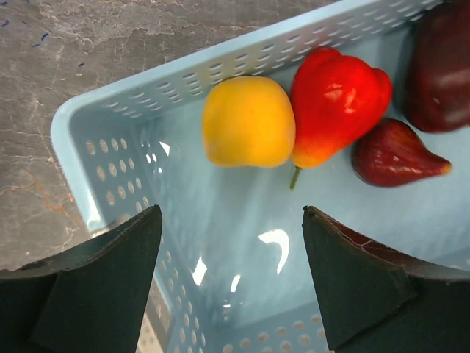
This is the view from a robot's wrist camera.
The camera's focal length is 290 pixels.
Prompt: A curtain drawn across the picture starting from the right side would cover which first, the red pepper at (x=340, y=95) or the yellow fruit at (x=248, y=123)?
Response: the red pepper

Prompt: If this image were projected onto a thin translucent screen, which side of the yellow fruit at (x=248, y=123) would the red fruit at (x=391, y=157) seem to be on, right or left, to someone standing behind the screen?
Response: left

